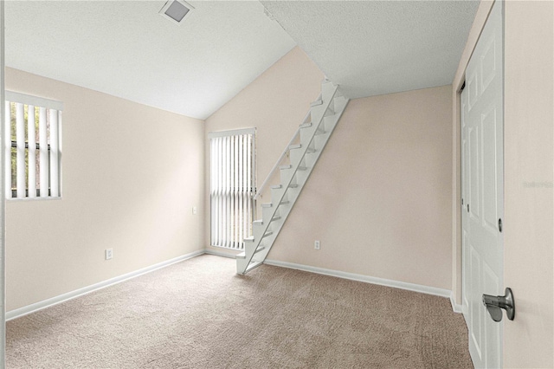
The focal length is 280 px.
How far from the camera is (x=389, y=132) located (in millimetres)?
3365

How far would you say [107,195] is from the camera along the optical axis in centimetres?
340

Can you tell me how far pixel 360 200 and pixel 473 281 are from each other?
5.63ft

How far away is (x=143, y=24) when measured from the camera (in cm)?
267

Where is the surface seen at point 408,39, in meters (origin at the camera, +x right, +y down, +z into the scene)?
(0.99, -1.09, 2.11)

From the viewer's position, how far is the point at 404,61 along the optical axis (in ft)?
8.13

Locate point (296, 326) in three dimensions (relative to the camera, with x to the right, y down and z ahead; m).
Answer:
(0.17, 1.25, 2.46)

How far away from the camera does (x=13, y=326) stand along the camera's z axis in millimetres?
2467

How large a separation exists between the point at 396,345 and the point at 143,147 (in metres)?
3.65

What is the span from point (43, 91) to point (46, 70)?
0.21m

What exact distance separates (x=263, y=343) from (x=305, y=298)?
0.91m

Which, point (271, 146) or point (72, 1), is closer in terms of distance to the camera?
point (72, 1)

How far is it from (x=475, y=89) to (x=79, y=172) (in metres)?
3.73

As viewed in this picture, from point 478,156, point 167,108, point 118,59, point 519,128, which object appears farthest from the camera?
point 167,108

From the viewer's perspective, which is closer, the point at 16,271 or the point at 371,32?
the point at 371,32

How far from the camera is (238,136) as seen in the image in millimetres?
4496

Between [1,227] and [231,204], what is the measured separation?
4010 millimetres

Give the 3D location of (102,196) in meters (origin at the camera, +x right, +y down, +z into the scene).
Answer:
(-2.08, 0.14, 3.34)

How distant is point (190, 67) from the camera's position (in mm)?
3469

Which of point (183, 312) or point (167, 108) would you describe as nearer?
point (183, 312)

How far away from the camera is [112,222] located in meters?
3.45

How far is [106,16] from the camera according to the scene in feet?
8.08

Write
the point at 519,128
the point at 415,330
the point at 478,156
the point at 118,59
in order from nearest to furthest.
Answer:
the point at 519,128, the point at 478,156, the point at 415,330, the point at 118,59
